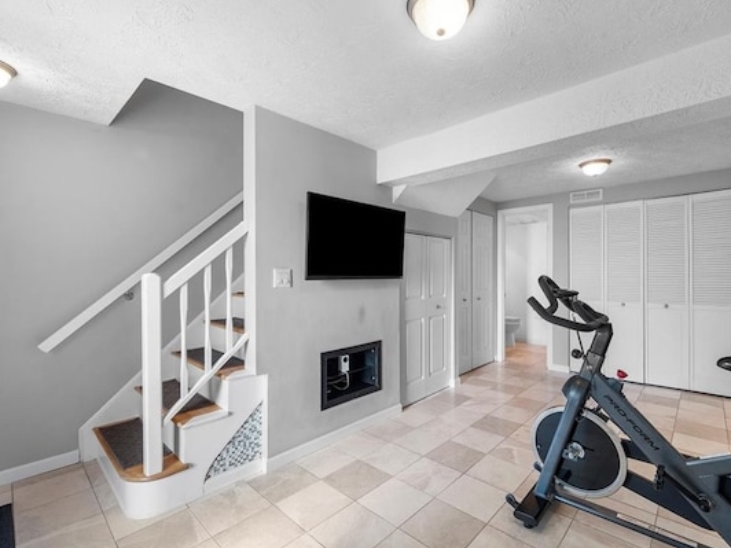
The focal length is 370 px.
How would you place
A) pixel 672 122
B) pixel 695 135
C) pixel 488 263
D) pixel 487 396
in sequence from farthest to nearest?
1. pixel 488 263
2. pixel 487 396
3. pixel 695 135
4. pixel 672 122

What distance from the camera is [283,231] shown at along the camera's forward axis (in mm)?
2611

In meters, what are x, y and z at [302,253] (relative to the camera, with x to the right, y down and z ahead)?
(-0.44, -0.15, 2.71)

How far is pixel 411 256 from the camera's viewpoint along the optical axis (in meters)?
3.69

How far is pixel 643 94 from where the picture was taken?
5.81 ft

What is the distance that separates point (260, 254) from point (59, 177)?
1478mm

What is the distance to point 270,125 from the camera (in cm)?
254

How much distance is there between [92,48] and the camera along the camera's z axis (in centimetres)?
187

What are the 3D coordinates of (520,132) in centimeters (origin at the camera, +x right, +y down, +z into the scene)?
(98, -89, 225)

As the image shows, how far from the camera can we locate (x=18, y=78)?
2.19 meters

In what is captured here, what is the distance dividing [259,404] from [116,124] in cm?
229

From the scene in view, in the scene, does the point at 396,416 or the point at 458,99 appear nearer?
the point at 458,99

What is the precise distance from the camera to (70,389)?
273cm

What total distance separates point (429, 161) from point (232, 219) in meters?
1.88

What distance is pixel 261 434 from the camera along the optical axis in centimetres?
254

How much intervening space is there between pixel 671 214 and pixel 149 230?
523cm

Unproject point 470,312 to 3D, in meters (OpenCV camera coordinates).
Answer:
(1.40, 0.51, 4.79)

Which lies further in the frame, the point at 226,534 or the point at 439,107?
the point at 439,107

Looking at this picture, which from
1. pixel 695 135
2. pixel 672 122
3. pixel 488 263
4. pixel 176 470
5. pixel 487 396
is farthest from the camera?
pixel 488 263

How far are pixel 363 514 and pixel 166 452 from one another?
4.12 feet

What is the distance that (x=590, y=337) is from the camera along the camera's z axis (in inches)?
180

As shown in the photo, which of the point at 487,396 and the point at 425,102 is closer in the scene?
the point at 425,102

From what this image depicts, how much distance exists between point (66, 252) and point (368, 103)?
2.28 meters
